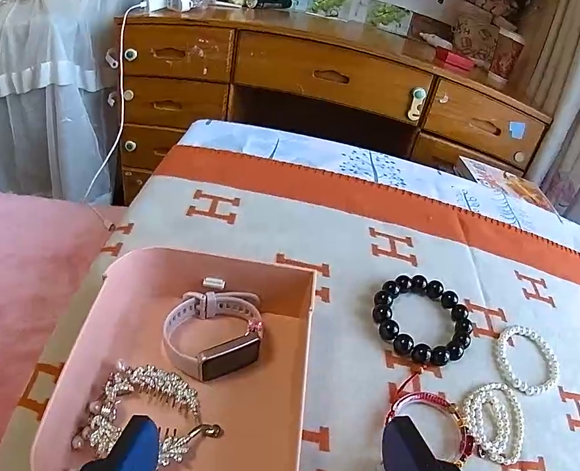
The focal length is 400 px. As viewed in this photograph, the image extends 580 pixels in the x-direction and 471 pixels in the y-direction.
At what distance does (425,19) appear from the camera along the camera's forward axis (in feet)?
4.15

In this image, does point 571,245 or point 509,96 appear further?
point 509,96

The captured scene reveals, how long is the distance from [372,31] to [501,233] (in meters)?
1.02

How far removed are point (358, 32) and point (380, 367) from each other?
1.09 m

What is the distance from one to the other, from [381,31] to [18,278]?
1309mm

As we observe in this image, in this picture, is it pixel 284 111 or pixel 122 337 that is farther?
pixel 284 111

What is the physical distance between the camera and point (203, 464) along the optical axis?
0.634 ft

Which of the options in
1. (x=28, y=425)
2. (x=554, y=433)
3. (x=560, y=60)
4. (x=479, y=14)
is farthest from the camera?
(x=479, y=14)

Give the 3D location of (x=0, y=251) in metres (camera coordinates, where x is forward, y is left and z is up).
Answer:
(0.460, 0.400, -0.001)

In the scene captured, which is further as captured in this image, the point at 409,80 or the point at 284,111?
the point at 284,111

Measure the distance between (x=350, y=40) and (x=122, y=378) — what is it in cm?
95.0

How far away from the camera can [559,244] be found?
474 mm

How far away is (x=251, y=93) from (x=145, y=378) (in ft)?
3.20

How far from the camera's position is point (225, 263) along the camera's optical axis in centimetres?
26.2

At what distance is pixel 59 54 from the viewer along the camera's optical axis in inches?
35.06

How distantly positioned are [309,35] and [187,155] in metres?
0.64

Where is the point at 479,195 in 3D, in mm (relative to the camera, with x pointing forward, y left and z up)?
(521, -263, 66)

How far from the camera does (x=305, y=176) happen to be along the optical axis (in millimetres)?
450

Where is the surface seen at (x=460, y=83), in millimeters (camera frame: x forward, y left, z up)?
(906, -424, 400)

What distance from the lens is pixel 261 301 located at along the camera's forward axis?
27.9 cm

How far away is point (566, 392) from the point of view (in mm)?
277

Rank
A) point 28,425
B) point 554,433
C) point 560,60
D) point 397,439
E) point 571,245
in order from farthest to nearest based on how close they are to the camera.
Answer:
point 560,60
point 571,245
point 554,433
point 28,425
point 397,439

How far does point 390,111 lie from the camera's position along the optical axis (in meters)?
0.99
